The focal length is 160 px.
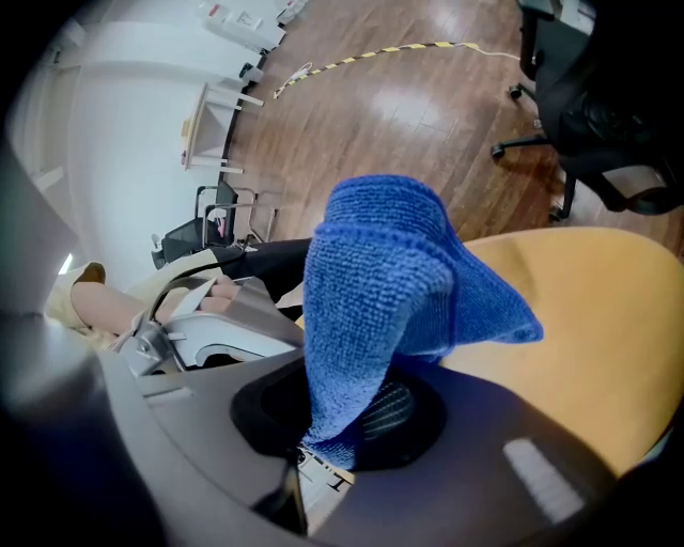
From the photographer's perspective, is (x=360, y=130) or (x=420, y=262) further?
(x=360, y=130)

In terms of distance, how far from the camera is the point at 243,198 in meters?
1.698

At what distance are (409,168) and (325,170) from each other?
58.7 centimetres

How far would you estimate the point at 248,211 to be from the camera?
1.707m

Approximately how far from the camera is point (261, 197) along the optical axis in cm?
152.2

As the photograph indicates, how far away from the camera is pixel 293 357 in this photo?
7.8 cm

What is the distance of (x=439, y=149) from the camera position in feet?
2.049

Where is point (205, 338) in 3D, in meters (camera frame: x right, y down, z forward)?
(-0.084, 0.042, 0.076)

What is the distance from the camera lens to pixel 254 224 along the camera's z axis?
1663mm

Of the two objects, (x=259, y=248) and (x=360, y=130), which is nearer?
(x=259, y=248)

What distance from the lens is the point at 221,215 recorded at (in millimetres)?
1173

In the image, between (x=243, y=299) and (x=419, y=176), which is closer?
(x=243, y=299)

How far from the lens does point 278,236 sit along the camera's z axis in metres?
1.431

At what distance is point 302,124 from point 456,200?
4.371 ft

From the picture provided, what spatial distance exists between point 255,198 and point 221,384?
1.975 metres

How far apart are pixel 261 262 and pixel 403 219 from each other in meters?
0.398

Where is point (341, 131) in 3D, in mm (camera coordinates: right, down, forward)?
(-21, -937, 901)
